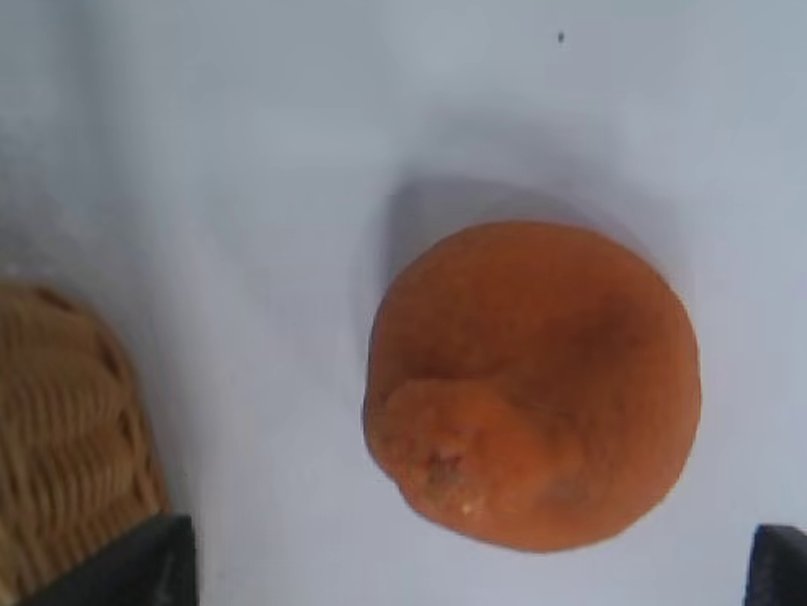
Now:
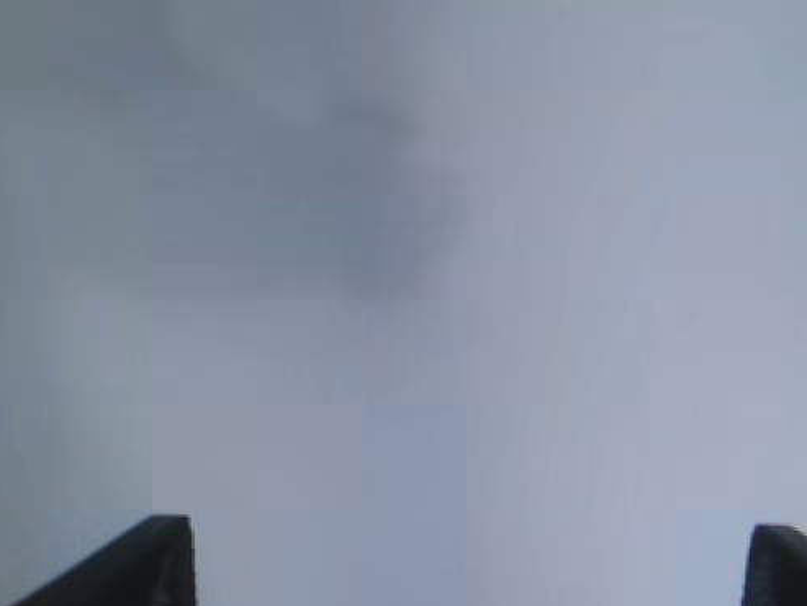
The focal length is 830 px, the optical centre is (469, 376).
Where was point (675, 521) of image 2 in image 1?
out of view
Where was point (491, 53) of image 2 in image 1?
out of view
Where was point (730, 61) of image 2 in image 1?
out of view
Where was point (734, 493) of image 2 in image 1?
out of view
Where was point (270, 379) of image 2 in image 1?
out of view
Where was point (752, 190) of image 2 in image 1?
out of view
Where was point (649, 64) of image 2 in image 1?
out of view
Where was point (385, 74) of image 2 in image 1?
out of view
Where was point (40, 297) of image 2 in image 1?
out of view
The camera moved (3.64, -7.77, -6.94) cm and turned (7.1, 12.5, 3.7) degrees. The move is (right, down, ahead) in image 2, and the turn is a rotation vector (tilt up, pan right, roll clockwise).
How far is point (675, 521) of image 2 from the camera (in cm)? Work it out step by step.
Same point in image 1: out of view, so can't triangulate
Depth ~ 28.1 cm
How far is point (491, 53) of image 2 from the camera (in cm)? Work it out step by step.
Same point in image 1: out of view, so can't triangulate
Depth ~ 25.5 cm
